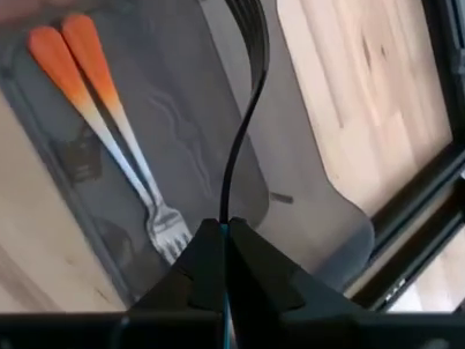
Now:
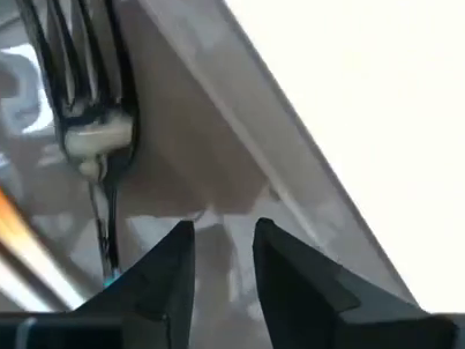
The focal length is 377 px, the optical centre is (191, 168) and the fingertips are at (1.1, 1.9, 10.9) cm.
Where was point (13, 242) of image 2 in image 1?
[113, 112]
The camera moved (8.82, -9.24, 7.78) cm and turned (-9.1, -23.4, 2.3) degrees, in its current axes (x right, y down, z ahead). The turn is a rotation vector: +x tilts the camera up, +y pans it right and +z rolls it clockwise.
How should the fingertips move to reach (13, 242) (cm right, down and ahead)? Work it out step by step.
Same point in image 1: (113, 112)
Lens distortion: small
With the camera's turn undone = (113, 112) rotated by (9.1, 23.4, -2.3) degrees = (266, 48)
Parallax in x = 266 - 13 = 253 px
Pixels from centre = 266 - 191 = 75 px
Depth = (focal length * move right - pixels from centre * move ahead) / parallax = (377 * 8.82 - 75 * 7.78) / 253 = (3325.14 - 583.5) / 253 = 2741.64 / 253 = 10.8 cm
Right of the camera = (x - centre x) * depth / focal length = (13 - 191) * 10.8 / 377 = -5.1 cm
Down from the camera = (y - centre y) * depth / focal length = (242 - 168) * 10.8 / 377 = 2.1 cm
From the fingertips = (right, down, depth) - fingertips = (-5.1, 2.1, 10.8) - (1.1, 1.9, 10.9) = (-6.2, 0.2, -0.1) cm
Between the fingers? no
